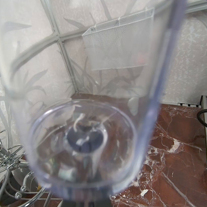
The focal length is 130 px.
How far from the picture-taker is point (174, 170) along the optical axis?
459 millimetres

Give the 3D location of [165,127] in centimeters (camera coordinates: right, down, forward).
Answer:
(25.3, 9.0, 58.3)

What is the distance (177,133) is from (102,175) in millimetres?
526

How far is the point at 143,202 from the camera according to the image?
0.407 meters

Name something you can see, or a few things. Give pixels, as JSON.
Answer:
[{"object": "bowl", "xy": [83, 83]}]

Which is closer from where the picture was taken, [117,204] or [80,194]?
[80,194]

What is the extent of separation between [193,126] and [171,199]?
27.7 cm

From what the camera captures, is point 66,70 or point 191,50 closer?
point 191,50

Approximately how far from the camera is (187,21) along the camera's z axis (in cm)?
52.0

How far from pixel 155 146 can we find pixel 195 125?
0.600ft

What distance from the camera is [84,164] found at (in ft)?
0.351

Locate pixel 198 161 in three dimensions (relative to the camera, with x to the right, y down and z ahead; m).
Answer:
(0.298, 0.173, 0.465)

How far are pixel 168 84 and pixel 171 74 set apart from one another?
53 millimetres

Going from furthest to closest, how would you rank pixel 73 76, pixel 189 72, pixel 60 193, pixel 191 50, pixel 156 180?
pixel 73 76 > pixel 189 72 > pixel 191 50 > pixel 156 180 > pixel 60 193

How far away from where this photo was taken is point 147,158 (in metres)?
0.500

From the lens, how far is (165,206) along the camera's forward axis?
0.395 metres

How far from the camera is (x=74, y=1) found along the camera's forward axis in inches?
23.50

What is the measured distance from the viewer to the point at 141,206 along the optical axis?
401 millimetres
